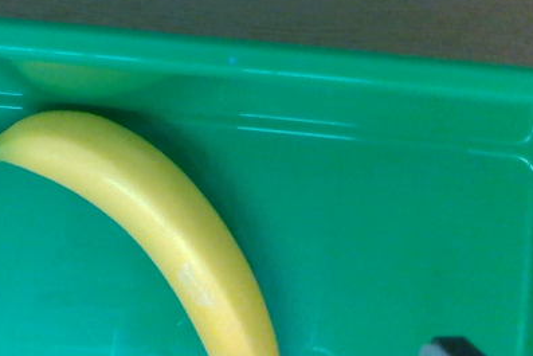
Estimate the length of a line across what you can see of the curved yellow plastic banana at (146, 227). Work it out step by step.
Physical size ~ 15.0 cm
Edge pixels: (18, 122), (273, 332)
Size in the image = sqrt((273 - 18)**2 + (332 - 122)**2) = 330 px
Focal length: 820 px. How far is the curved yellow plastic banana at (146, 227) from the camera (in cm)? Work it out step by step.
Depth = focal length * physical size / size in the image = 820 * 15.0 / 330 = 37.3 cm
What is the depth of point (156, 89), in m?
0.330
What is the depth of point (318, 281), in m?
0.398
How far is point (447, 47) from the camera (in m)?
0.407
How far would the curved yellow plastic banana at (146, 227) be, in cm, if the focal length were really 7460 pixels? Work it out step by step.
Depth = focal length * physical size / size in the image = 7460 * 15.0 / 330 = 339.1 cm
